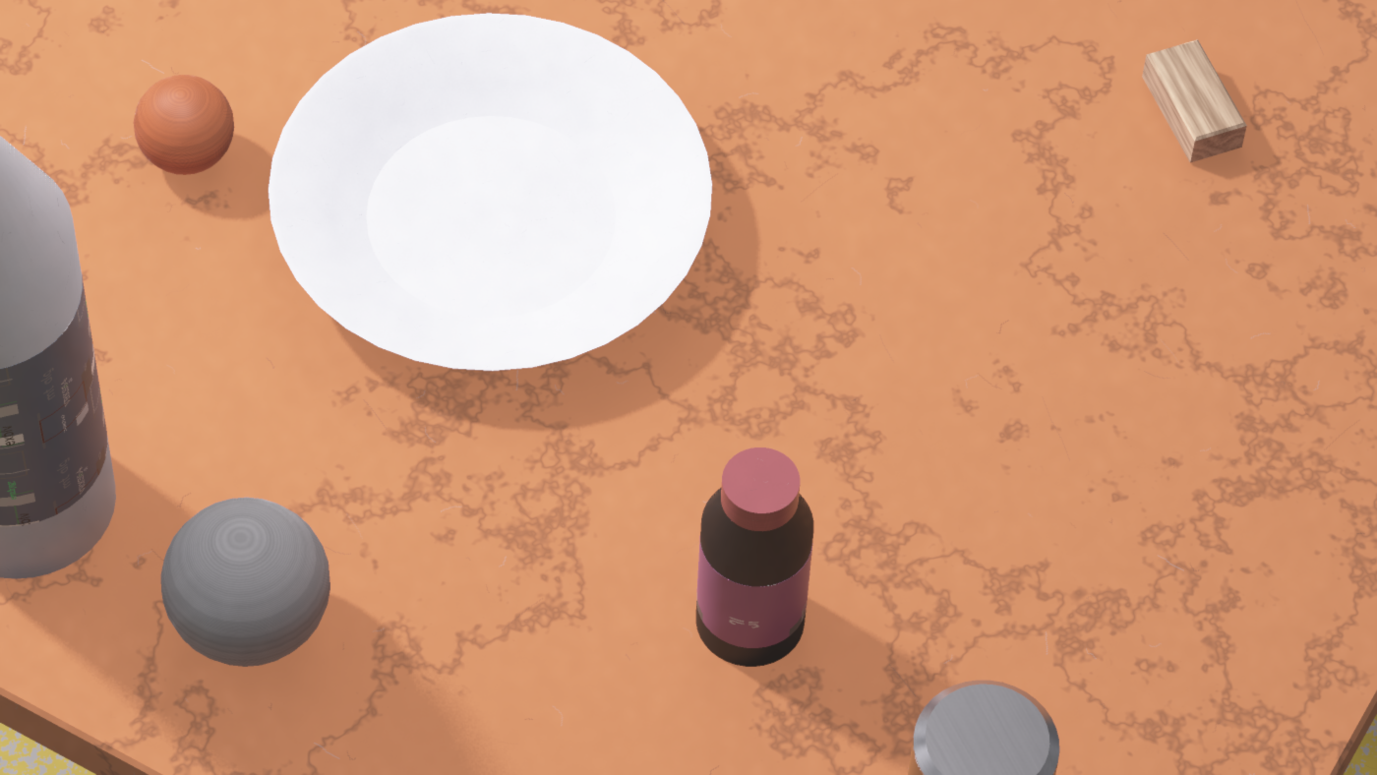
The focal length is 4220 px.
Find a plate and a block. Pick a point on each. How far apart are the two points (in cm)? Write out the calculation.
Plate: pixel (490, 192), depth ≈ 181.0 cm
Block: pixel (1194, 100), depth ≈ 183.1 cm
Gap across the image ≈ 30.8 cm
Depth gap = 183.1 - 181.0 = 2.1 cm
Total distance = √(gap across the image² + depth gap²) = √(30.8² + 2.1²) = 30.9 cm
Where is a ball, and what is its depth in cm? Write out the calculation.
Location: (184, 124)
Edges: (134, 124), (233, 124)
Apparent span = 233 - 134 = 99 px
Real span ≈ 4.2 cm
Distance = focal length · real span / apparent span = 4220 · 4.2 / 99 = 179.0 cm
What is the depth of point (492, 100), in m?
1.834
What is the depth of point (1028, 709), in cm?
152.7
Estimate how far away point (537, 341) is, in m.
1.754
